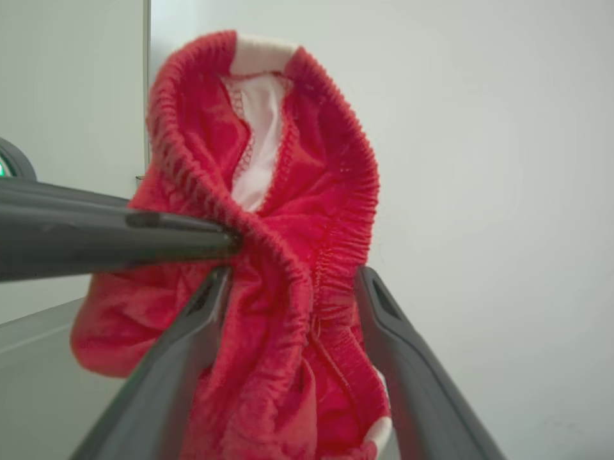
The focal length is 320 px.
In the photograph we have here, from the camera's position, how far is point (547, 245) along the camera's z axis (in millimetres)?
452

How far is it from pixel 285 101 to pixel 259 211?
3.7cm

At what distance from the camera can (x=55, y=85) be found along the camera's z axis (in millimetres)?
567

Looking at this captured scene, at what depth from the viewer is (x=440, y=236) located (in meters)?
0.542

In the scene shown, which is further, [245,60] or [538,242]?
[538,242]

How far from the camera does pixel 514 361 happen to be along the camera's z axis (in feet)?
1.652

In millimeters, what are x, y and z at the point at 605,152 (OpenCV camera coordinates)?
(380, -100, 398)

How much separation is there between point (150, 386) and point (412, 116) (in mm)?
564

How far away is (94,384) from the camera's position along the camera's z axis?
63.2 centimetres

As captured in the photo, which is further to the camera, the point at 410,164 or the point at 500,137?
the point at 410,164

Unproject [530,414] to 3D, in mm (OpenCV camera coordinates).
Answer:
(380, 314, 500)

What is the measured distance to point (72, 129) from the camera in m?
0.608

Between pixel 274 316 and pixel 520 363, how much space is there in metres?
0.575

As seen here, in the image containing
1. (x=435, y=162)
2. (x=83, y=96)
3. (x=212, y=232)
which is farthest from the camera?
(x=83, y=96)

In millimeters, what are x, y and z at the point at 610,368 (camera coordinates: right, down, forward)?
(439, 200, 425)

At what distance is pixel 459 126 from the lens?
0.496 meters

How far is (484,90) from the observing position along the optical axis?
1.534 feet

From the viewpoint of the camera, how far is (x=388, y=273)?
612 millimetres

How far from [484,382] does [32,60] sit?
0.981m

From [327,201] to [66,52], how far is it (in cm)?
73.7

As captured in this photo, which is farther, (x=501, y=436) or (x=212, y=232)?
(x=501, y=436)

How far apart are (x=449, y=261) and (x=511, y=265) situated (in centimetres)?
9.2

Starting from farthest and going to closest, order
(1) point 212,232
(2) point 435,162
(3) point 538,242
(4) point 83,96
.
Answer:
1. (4) point 83,96
2. (2) point 435,162
3. (3) point 538,242
4. (1) point 212,232
